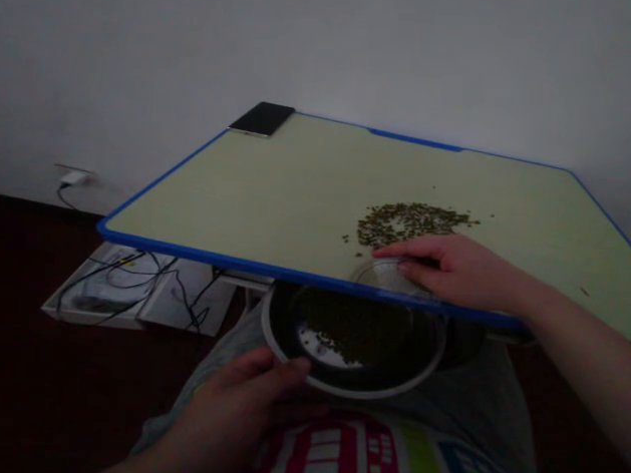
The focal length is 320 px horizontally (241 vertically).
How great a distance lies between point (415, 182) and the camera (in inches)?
18.36

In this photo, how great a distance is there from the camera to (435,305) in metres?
0.320

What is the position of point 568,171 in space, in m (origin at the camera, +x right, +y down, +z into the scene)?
(0.471, -0.157, 0.540)

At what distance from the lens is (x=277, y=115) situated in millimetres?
551

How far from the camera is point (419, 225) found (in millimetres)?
392

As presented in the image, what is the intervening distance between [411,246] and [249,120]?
0.411 m

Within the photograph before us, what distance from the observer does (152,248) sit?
33.4 centimetres

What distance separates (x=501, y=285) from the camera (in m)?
0.250

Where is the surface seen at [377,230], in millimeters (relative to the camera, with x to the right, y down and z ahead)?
(75, -10, 376)

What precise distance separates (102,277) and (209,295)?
1.287ft

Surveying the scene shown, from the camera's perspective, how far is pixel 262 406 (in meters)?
0.243

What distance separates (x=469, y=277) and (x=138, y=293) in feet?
3.015

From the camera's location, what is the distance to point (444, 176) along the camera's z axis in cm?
48.1

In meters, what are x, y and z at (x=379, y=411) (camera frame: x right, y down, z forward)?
(0.058, 0.199, 0.311)

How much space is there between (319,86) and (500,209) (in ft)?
1.402

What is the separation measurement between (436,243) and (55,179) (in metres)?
1.111

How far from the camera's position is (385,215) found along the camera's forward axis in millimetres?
397
